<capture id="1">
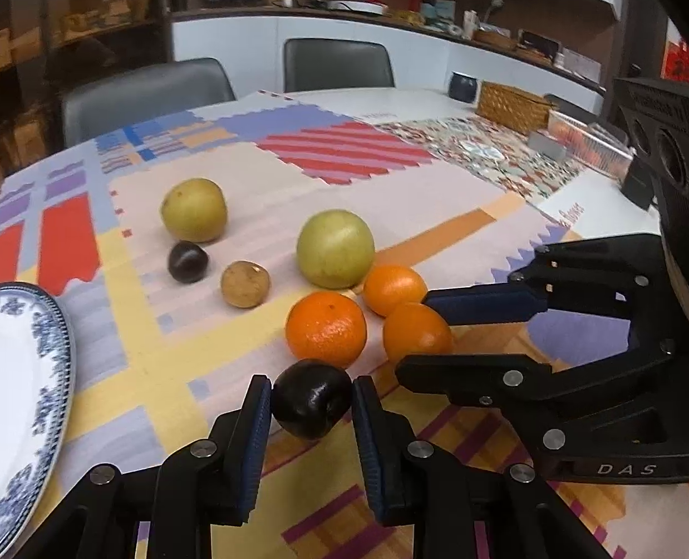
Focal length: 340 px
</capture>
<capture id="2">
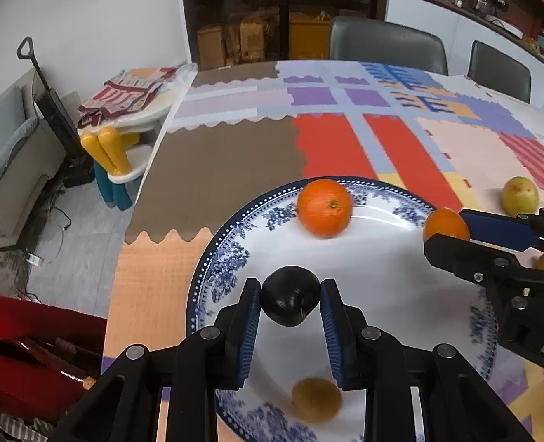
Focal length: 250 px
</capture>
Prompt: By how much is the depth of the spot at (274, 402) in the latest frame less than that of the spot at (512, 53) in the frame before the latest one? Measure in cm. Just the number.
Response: 126.9

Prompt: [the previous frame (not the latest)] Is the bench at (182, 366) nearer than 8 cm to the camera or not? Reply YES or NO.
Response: NO

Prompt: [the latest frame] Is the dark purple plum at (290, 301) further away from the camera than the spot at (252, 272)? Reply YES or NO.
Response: NO

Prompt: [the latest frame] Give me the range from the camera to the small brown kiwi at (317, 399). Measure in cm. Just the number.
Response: 10.2

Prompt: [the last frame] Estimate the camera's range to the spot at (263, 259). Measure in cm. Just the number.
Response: 17.4

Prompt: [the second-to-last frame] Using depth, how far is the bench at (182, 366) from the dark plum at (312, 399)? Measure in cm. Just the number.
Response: 8.9

